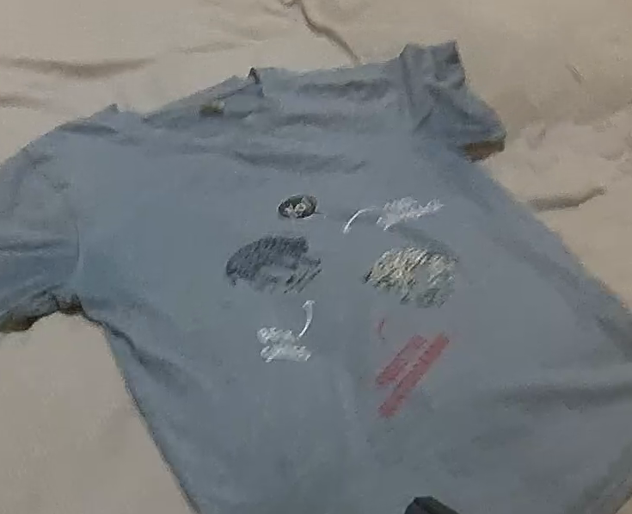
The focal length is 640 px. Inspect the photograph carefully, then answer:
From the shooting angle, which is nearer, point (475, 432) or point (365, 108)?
point (475, 432)

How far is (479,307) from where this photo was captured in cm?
53.5

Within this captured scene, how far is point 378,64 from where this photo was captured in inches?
30.44

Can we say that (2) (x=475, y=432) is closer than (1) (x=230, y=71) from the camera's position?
Yes

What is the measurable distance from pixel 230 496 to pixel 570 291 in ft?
1.252

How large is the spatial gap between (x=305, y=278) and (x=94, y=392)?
7.81 inches

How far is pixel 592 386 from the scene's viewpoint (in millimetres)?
501

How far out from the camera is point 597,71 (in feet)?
2.857

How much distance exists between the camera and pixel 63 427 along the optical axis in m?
0.385

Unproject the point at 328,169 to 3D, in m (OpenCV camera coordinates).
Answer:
(0.014, -0.088, 0.642)

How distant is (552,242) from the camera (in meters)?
0.630

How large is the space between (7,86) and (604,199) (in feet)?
2.259

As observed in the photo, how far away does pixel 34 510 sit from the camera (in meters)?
0.342

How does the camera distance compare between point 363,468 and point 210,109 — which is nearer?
point 363,468

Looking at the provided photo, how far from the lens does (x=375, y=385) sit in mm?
456

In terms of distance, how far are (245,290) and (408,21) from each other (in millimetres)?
487

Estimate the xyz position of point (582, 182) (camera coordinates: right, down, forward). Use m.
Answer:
(0.322, -0.097, 0.722)
